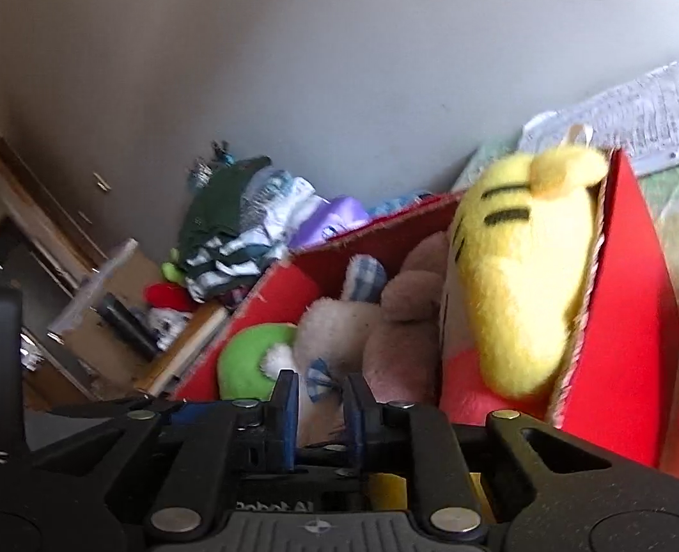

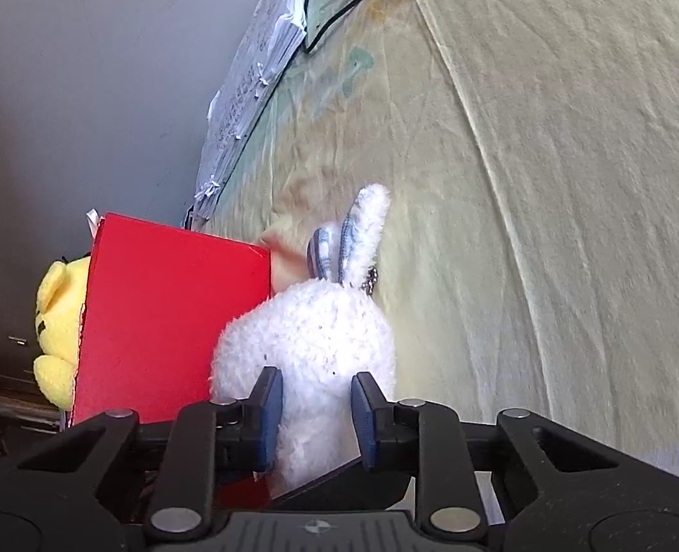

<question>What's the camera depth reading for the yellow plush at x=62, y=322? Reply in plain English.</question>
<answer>Looking through the camera, the yellow plush at x=62, y=322 is about 0.27 m away.</answer>
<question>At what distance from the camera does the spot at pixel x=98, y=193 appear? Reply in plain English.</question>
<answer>The distance from the camera to the spot at pixel x=98, y=193 is 0.91 m.</answer>
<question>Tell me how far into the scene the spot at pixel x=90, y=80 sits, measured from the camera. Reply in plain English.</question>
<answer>The spot at pixel x=90, y=80 is at a depth of 0.65 m.</answer>
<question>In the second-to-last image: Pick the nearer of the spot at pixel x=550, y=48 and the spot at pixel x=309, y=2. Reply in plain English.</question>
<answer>For the spot at pixel x=550, y=48 versus the spot at pixel x=309, y=2, closer to the camera is the spot at pixel x=550, y=48.</answer>
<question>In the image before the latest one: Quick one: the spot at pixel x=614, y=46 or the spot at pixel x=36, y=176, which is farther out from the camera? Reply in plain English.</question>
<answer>In terms of distance to the camera, between the spot at pixel x=36, y=176 and the spot at pixel x=614, y=46 the larger belongs to the spot at pixel x=36, y=176.</answer>
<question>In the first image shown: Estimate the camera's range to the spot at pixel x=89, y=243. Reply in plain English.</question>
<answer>The distance from the camera to the spot at pixel x=89, y=243 comes out to 2.34 m.</answer>
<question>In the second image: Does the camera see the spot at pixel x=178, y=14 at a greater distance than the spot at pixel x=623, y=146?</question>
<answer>yes</answer>
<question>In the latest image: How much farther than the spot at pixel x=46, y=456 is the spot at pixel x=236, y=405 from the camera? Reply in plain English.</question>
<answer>The range offset of the spot at pixel x=236, y=405 beyond the spot at pixel x=46, y=456 is 0.04 m.</answer>
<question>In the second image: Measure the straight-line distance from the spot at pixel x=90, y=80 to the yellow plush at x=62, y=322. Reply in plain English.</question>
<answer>Measured point to point, the spot at pixel x=90, y=80 and the yellow plush at x=62, y=322 are 0.57 m apart.</answer>
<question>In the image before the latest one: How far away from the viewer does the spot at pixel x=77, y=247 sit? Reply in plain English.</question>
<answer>The photo places the spot at pixel x=77, y=247 at a depth of 2.37 m.</answer>
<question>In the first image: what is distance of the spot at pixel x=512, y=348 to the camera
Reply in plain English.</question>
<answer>Measured from the camera, the spot at pixel x=512, y=348 is 0.14 m away.</answer>
